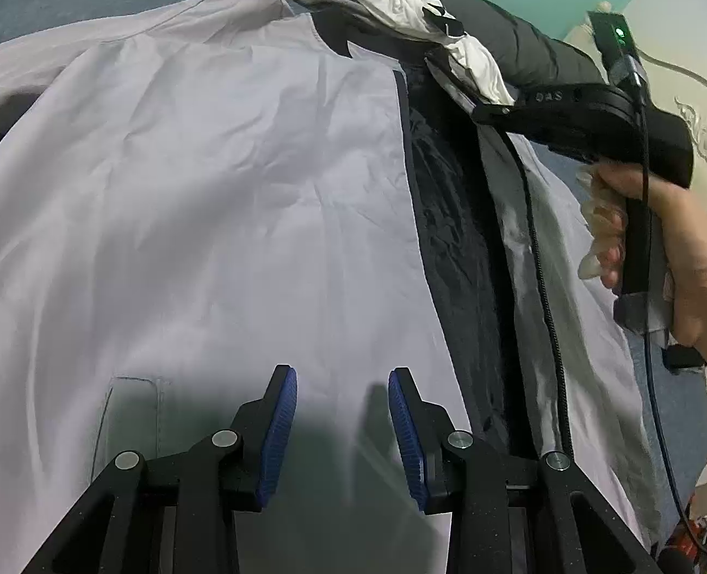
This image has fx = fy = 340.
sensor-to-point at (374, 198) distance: 17.7 cm
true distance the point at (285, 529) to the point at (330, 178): 15.7 cm
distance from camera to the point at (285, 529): 8.5 cm
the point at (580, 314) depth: 22.7 cm
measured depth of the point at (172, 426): 8.9 cm
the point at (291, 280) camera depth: 12.7 cm
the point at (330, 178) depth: 16.5 cm
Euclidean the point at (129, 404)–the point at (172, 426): 1.6 cm
